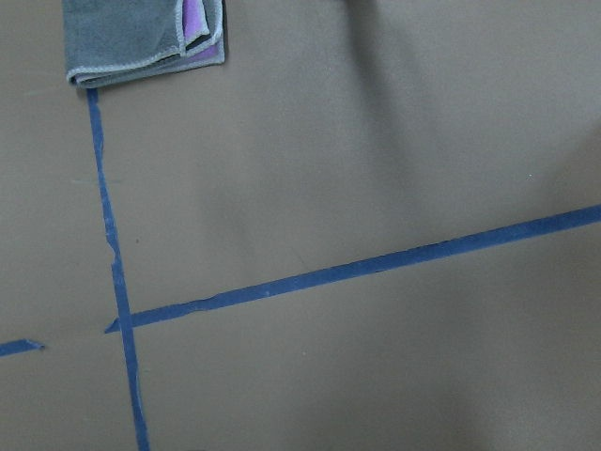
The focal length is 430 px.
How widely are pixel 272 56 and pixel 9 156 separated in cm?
23.9

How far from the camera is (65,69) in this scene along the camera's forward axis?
0.361 m

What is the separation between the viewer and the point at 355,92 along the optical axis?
0.994 feet

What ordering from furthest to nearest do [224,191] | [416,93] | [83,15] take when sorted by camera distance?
[83,15], [224,191], [416,93]

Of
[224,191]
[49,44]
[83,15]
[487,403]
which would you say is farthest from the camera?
[49,44]

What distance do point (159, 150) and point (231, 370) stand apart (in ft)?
0.565

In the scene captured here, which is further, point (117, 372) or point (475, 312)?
point (117, 372)

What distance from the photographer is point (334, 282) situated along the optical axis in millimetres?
293

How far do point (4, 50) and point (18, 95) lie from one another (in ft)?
0.155

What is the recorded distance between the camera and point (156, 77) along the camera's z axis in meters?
0.340

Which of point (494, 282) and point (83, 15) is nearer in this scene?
point (494, 282)

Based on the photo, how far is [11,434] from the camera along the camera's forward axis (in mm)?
338

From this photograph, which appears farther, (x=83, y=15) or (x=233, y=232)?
(x=83, y=15)

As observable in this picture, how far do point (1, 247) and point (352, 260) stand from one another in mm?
290

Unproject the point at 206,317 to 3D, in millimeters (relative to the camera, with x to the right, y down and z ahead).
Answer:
(-68, 67, 311)

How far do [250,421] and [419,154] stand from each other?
0.701 feet

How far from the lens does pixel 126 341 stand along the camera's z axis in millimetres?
323

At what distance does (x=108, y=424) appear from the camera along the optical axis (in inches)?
12.60

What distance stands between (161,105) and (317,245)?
0.540ft

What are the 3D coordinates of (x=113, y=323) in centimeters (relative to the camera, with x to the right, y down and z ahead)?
(-14.2, 7.5, 32.7)

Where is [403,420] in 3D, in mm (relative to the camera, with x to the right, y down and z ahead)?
(64, 124, 275)

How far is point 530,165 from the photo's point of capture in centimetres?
27.3

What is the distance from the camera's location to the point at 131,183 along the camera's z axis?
336mm
